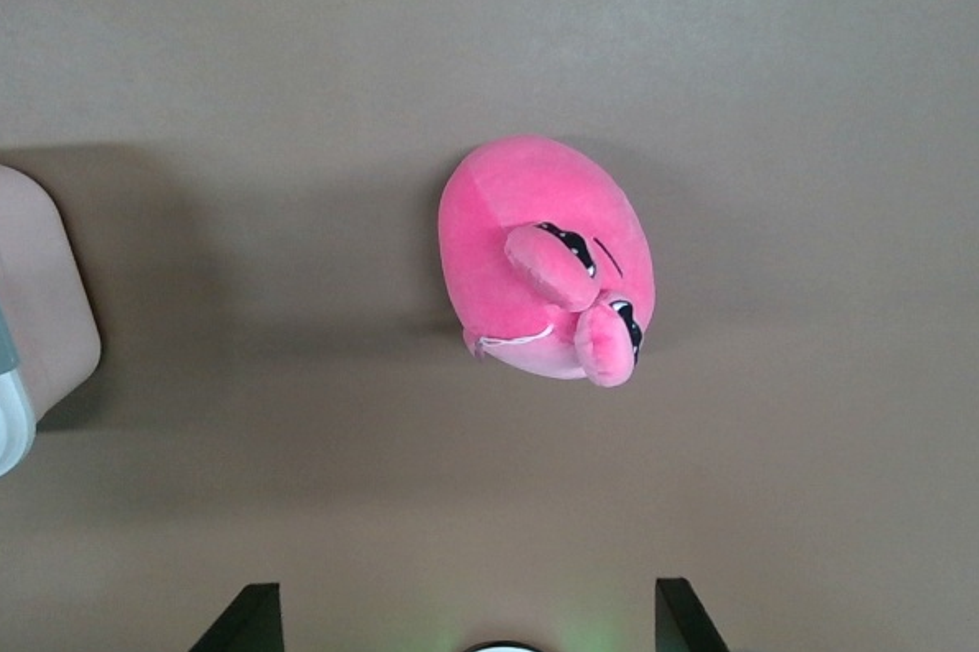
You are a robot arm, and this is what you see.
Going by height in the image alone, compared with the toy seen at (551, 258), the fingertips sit lower.
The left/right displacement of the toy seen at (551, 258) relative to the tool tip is 34 mm right.
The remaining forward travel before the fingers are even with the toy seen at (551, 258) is 196 mm.
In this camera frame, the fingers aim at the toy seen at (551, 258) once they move up.
